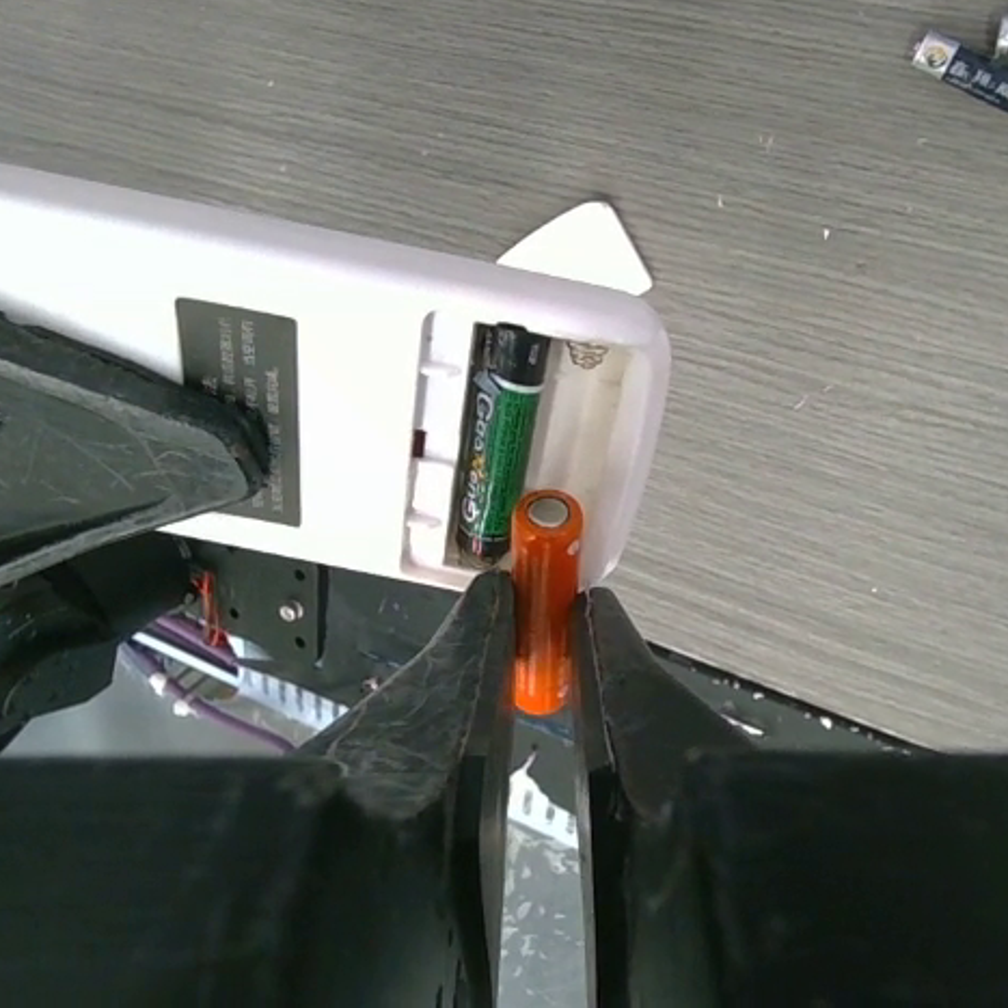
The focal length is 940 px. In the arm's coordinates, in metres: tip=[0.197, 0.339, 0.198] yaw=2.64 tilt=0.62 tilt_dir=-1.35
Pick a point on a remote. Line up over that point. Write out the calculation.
Remote: pixel (184, 318)
Going straight down, the gripper lands at: (801, 329)
Gap right in the picture ~ -0.044 m
Gap up in the picture ~ 0.045 m
Picture right, in the arm's axes = (cos(yaw), sin(yaw)) = (cos(2.64), sin(2.64)) = (-0.877, 0.481)
Picture up, in the arm's axes = (-sin(yaw), cos(yaw)) = (-0.481, -0.877)
Move = gap right * picture right + gap up * picture up = -0.044 * (-0.877, 0.481) + 0.045 * (-0.481, -0.877) = (0.017, -0.061) m
Target = tip + move = (0.197, 0.339) + (0.017, -0.061) = (0.214, 0.278) m
Length of the move = sqrt(0.017**2 + (-0.061)**2) = 0.063 m
Already lined up (within 0.02 m)? 0.063 >= 0.02, so no
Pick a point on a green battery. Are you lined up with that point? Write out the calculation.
Green battery: pixel (493, 462)
Going straight down, the gripper lands at: (801, 329)
Gap right in the picture ~ -0.007 m
Gap up in the picture ~ 0.023 m (measured in the arm's xy plane; from this camera angle, the point appears below the landing spot)
Picture right, in the arm's axes = (cos(yaw), sin(yaw)) = (cos(2.64), sin(2.64)) = (-0.877, 0.481)
Picture up, in the arm's axes = (-sin(yaw), cos(yaw)) = (-0.481, -0.877)
Move = gap right * picture right + gap up * picture up = -0.007 * (-0.877, 0.481) + 0.023 * (-0.481, -0.877) = (-0.005, -0.024) m
Target = tip + move = (0.197, 0.339) + (-0.005, -0.024) = (0.192, 0.315) m
Length of the move = sqrt((-0.005)**2 + (-0.024)**2) = 0.025 m
Lined up (within 0.02 m)? 0.025 >= 0.02, so no
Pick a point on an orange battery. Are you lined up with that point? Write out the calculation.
Orange battery: pixel (545, 577)
Going straight down, the gripper lands at: (801, 329)
Gap right in the picture ~ 0.005 m (measured in the arm's xy plane; from this camera angle, the point appears left of the landing spot)
Gap up in the picture ~ 0.011 m (measured in the arm's xy plane; from this camera angle, the point appears below the landing spot)
Picture right, in the arm's axes = (cos(yaw), sin(yaw)) = (cos(2.64), sin(2.64)) = (-0.877, 0.481)
Picture up, in the arm's axes = (-sin(yaw), cos(yaw)) = (-0.481, -0.877)
Move = gap right * picture right + gap up * picture up = 0.005 * (-0.877, 0.481) + 0.011 * (-0.481, -0.877) = (-0.010, -0.007) m
Target = tip + move = (0.197, 0.339) + (-0.010, -0.007) = (0.187, 0.332) m
Length of the move = sqrt((-0.010)**2 + (-0.007)**2) = 0.012 m
Lined up (within 0.02 m)? 0.012 < 0.02, so yes
